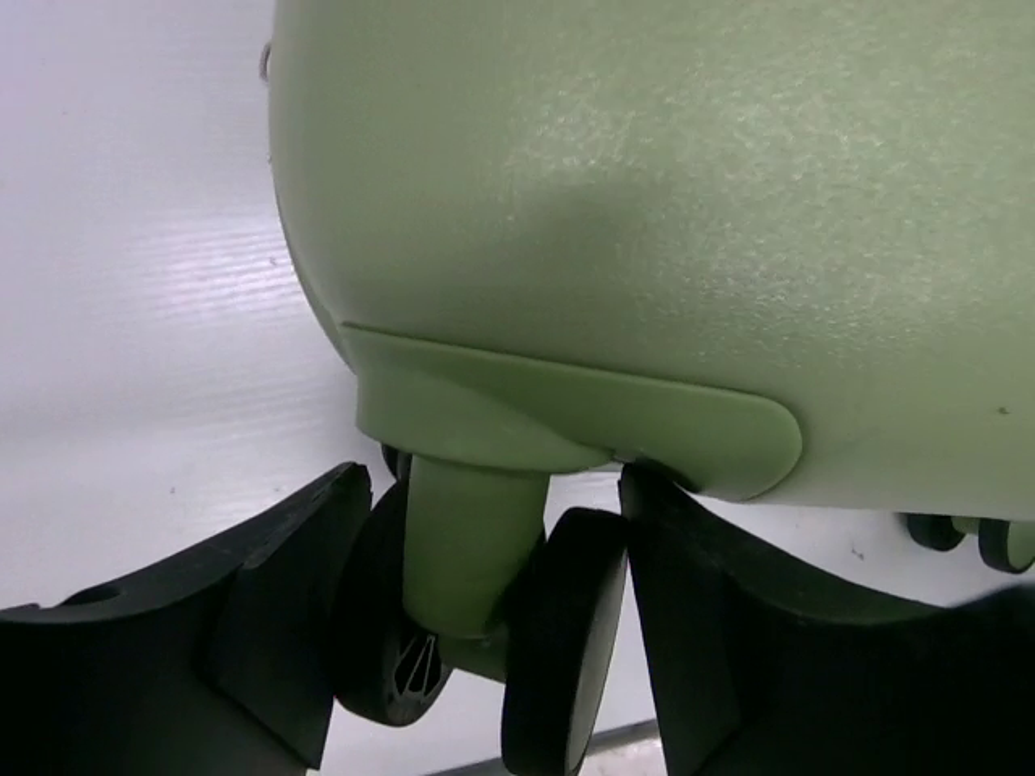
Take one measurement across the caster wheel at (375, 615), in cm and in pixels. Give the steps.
Real size ≈ 3.9 cm
Endpoints: (357, 538), (401, 725)
Size in pixels = √((401 - 357)² + (725 - 538)²) = 192 px
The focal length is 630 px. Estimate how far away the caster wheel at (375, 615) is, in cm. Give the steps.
Depth = focal length × real size / size in pixels = 630 × 3.9 / 192 = 12.8 cm
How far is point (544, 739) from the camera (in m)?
0.116
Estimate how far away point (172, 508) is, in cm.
28.2
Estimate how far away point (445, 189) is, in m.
0.085
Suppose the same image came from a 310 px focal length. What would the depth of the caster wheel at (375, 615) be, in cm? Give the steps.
Depth = focal length × real size / size in pixels = 310 × 3.9 / 192 = 6.3 cm
